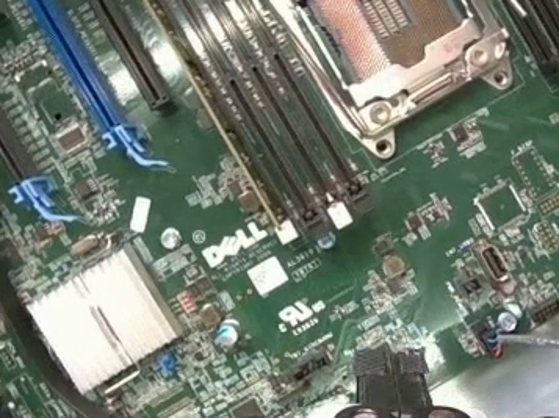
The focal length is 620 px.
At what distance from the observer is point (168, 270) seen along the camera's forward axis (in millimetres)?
257

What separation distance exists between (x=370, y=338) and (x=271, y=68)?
117 millimetres

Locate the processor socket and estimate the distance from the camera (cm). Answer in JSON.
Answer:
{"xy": [382, 10], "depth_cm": 24.4}

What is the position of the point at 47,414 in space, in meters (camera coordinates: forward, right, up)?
(0.265, -0.093, -0.083)

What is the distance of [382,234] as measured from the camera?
0.25 m

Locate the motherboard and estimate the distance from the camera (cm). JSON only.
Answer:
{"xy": [515, 198], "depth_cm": 24.4}

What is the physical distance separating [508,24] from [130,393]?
215 millimetres

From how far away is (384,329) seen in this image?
0.25 metres

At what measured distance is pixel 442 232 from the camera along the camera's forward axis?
247mm

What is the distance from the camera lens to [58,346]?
0.25m

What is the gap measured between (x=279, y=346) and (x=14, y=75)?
0.500ft

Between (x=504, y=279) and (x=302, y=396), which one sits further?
(x=302, y=396)

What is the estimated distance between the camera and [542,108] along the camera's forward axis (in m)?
0.24

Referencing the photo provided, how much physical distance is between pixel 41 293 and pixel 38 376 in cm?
3.4

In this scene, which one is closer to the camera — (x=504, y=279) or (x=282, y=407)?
(x=504, y=279)

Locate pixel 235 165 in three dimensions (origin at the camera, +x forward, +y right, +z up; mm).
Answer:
(253, -17, 18)

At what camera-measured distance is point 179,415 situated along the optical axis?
259mm

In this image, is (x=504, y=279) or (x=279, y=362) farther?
(x=279, y=362)

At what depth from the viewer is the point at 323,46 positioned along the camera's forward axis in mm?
241
